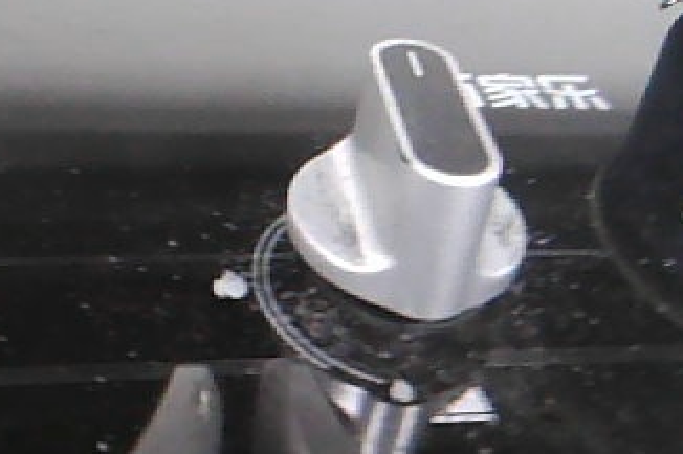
Centering the claw on the silver knob near x=413, y=214 means moving it 28 mm to the right and 4 mm up.
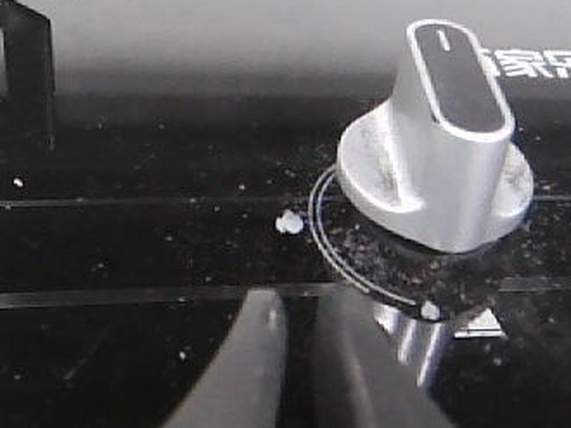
Centering the claw on the silver knob near x=433, y=146 means moving it 26 mm to the right and 7 mm up.
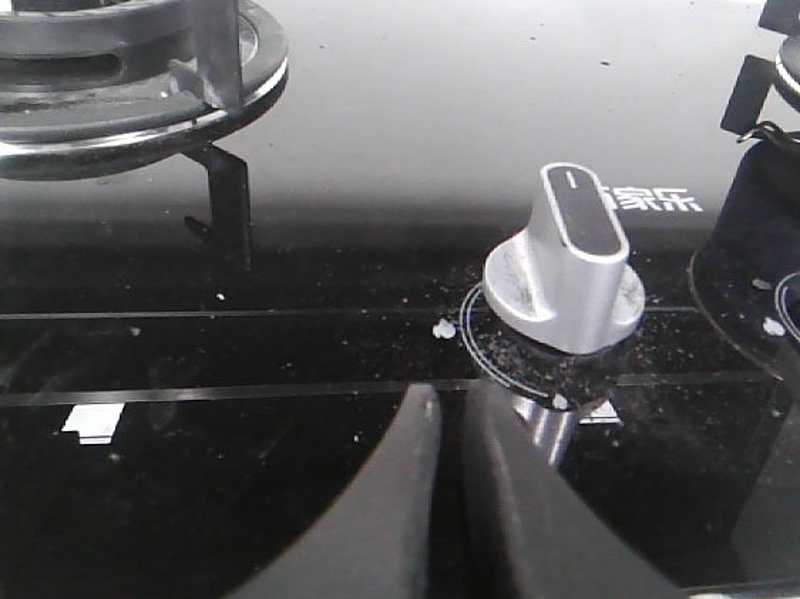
Centering the claw on the silver knob near x=565, y=266 means moving it 27 mm to the right and 7 mm up.
